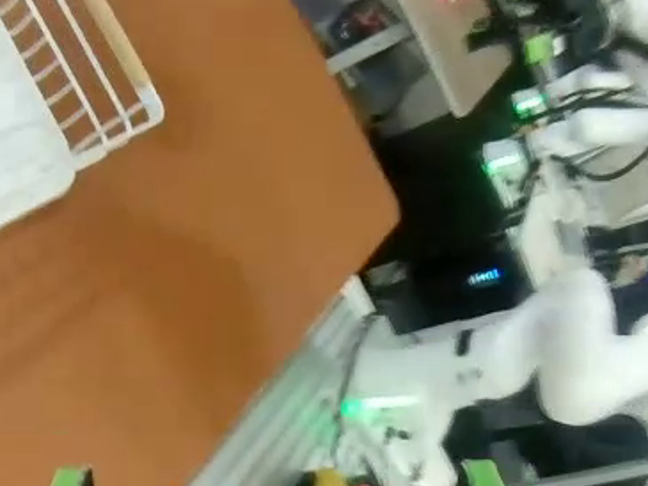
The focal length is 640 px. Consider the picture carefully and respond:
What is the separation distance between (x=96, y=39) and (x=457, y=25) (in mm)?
1700

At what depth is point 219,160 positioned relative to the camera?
72.3 cm

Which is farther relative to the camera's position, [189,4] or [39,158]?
[189,4]

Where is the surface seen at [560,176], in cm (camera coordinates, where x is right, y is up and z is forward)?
(95.5, 28.0, 249.0)

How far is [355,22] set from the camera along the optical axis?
7.291 ft

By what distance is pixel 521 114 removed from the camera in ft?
7.75

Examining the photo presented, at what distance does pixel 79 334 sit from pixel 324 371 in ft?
1.56

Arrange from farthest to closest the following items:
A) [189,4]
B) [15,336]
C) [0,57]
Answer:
[189,4]
[0,57]
[15,336]

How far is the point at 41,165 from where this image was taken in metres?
0.52

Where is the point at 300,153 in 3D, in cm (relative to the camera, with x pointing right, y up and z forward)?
(-3.0, 12.3, 87.5)

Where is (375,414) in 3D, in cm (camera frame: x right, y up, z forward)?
(7.9, -25.3, 93.4)

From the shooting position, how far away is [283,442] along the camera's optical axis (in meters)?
0.80

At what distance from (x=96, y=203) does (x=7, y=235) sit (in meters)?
0.10

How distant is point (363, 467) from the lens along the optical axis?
920mm

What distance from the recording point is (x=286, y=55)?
0.92 metres

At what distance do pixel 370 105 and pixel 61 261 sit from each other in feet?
7.08

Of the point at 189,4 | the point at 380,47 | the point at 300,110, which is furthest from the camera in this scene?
the point at 380,47

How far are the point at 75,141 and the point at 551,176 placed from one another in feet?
6.99

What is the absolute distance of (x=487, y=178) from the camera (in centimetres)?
192.5

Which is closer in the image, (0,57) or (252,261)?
(0,57)

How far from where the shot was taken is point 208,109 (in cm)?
73.5

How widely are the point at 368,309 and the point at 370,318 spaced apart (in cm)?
1.5

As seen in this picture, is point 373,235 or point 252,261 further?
point 373,235
